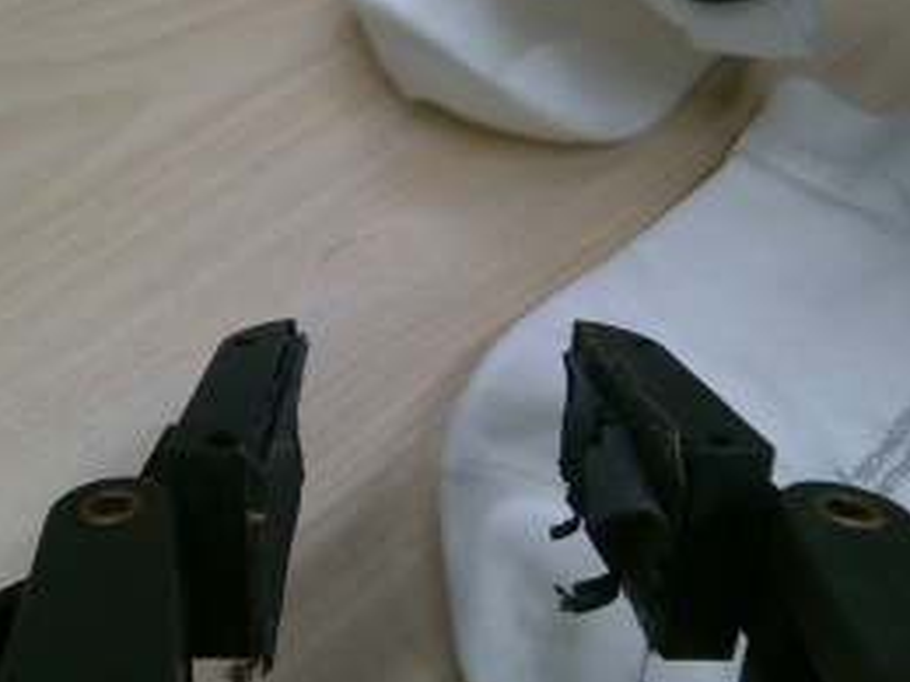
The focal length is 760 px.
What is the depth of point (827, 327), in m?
0.153
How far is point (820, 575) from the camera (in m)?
0.060
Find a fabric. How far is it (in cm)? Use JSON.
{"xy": [565, 64], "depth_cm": 17.4}
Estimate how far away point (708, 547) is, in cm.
7.2
